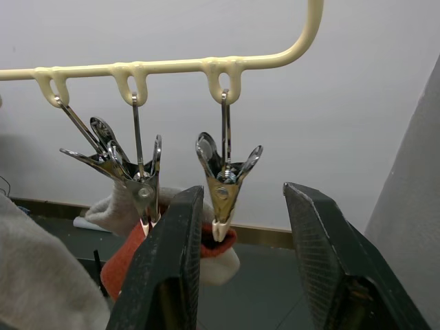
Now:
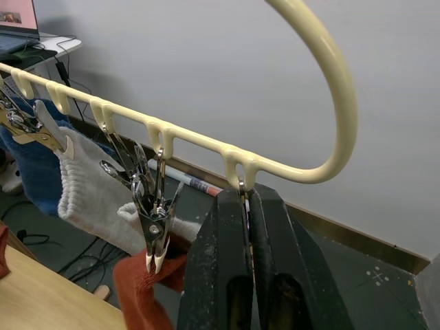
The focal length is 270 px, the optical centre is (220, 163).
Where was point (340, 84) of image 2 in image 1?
out of view
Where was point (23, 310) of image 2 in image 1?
out of view
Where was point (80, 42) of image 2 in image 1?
out of view
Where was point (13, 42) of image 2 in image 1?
out of view
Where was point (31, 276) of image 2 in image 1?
out of view
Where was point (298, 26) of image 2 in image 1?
out of view
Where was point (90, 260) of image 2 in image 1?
out of view
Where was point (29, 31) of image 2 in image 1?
out of view
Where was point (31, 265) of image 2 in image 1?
out of view
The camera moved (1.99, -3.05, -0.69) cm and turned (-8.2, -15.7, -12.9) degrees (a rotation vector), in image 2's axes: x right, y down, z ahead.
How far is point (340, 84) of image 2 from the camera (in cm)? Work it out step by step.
Match in image 1: out of view, so can't triangulate
Estimated depth ≈ 6.2 cm
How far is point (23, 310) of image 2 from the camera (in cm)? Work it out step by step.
Match in image 1: out of view, so can't triangulate
Estimated depth ≈ 29.3 cm
